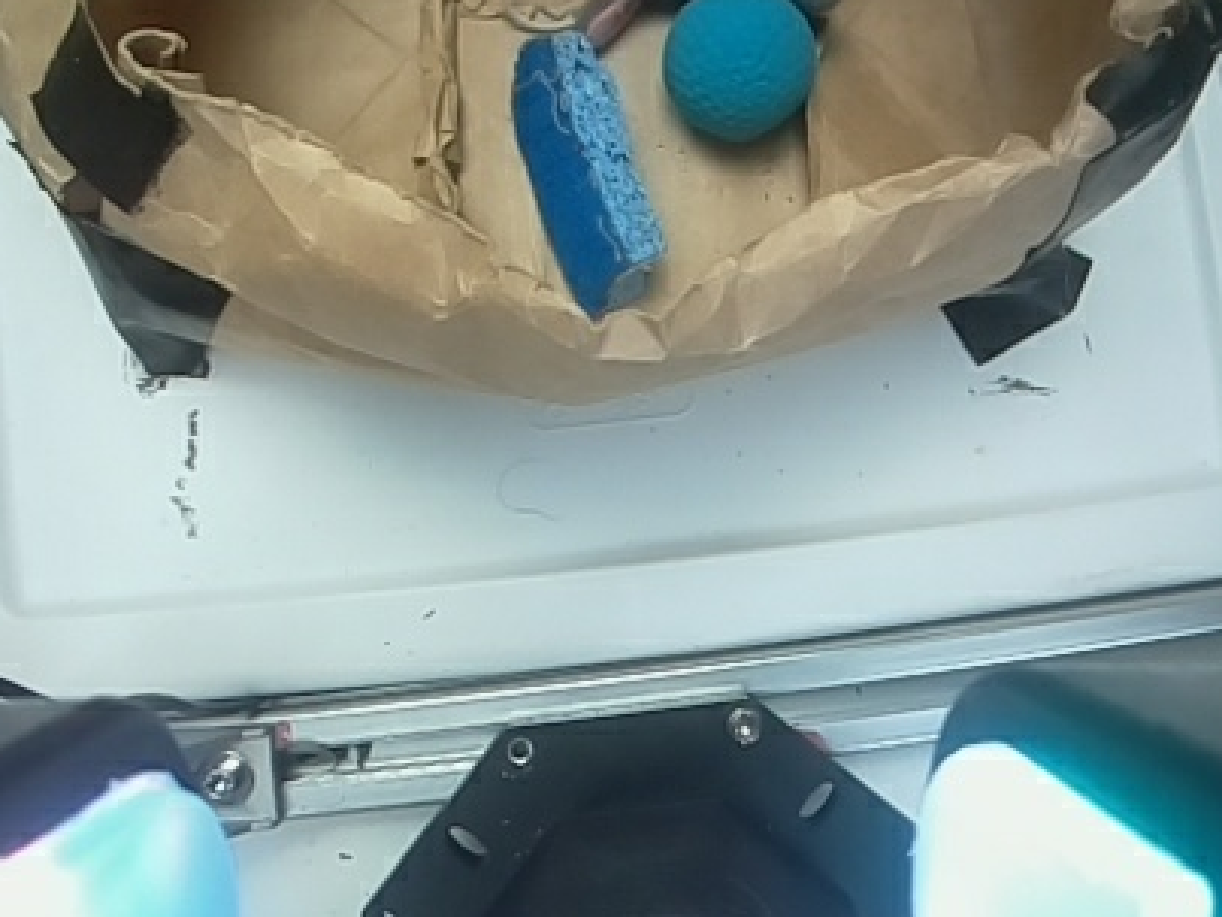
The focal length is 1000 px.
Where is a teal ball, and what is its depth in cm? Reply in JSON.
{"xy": [742, 49], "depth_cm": 25.3}
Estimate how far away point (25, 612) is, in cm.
27.6
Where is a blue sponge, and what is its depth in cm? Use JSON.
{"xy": [609, 243], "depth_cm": 25.6}
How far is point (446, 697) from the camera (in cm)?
27.0
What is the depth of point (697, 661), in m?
0.27
